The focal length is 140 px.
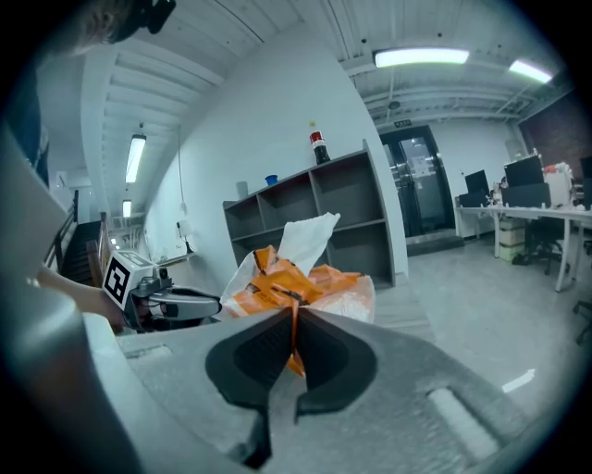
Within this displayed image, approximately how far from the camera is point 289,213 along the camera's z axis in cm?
79.8

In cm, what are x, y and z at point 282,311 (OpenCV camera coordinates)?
(-1.1, 5.6, 9.7)

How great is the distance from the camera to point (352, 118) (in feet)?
1.804

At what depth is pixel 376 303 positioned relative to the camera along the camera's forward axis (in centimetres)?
43.4

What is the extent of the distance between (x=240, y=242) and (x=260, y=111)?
93.7 cm

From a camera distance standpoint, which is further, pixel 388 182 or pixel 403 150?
pixel 403 150

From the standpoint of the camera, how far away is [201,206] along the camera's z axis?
3.982ft

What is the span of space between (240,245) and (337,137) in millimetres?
882

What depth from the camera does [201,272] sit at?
4.680 feet

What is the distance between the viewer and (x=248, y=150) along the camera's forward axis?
0.852 meters

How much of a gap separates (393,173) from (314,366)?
3742 mm

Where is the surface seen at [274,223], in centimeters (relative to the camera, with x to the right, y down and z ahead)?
(-13.3, -7.7, 80.7)

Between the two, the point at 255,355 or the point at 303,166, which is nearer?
the point at 255,355

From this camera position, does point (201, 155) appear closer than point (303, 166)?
No

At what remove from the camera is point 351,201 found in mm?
639

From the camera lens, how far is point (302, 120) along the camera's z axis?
66.0cm

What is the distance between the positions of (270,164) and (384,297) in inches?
35.55

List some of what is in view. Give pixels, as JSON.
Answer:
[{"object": "pack", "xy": [298, 275]}]
